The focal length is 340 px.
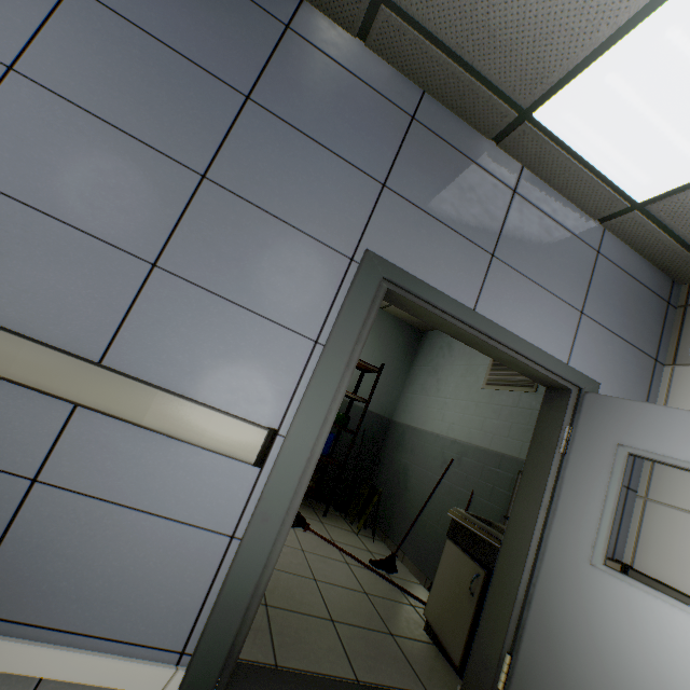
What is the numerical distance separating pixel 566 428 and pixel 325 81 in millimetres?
2532

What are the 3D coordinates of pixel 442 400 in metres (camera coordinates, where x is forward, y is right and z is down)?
(4.88, 1.38, 0.79)

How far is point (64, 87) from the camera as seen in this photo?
4.85 feet

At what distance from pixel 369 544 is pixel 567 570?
289 centimetres

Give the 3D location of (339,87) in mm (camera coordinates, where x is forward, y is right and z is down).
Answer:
(1900, -33, -1416)

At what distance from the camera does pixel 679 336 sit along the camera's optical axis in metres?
2.62

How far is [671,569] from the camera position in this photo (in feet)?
6.94

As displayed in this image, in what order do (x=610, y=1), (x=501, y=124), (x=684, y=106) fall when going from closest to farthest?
(x=610, y=1) < (x=684, y=106) < (x=501, y=124)

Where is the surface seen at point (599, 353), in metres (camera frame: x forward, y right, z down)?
(2.41, 1.78, 0.06)

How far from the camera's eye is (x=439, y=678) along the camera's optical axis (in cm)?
228

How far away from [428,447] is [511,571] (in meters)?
2.58

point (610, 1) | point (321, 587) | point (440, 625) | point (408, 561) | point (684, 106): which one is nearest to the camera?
point (610, 1)

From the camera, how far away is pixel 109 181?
1.51 meters

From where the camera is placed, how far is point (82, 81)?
1502 mm

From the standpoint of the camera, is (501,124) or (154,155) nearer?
(154,155)

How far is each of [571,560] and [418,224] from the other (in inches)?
81.3

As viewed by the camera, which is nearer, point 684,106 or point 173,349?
point 173,349

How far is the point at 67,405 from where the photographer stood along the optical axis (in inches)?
55.3

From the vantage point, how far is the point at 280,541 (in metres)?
1.63

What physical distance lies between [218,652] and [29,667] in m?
0.68

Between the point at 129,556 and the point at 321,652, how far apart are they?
137cm

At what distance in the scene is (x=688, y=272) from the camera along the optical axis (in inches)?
102
